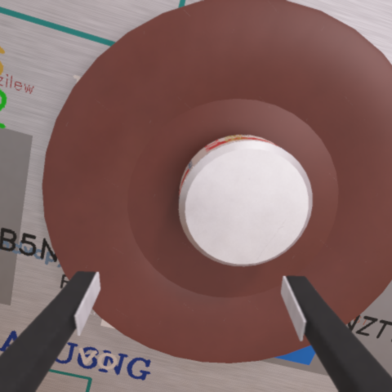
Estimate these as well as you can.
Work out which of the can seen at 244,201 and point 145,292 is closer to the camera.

the can seen at 244,201

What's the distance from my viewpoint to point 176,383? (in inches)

About 11.6 inches.

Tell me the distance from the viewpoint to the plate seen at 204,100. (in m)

Roughly 0.212 metres from the viewpoint.

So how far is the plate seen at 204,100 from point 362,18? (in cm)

Around 11.1 centimetres.

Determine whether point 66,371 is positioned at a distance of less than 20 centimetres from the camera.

nope

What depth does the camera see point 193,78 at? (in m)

Roughly 0.203 metres.

